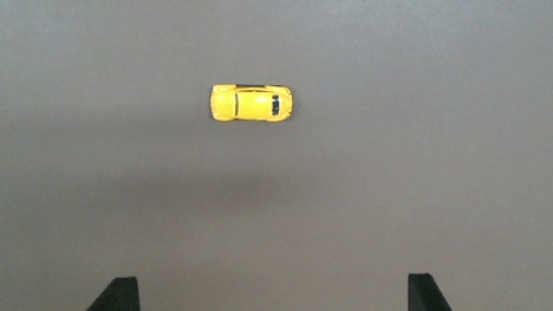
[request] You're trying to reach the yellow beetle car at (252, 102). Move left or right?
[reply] left
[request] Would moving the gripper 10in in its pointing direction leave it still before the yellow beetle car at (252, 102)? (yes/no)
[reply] yes
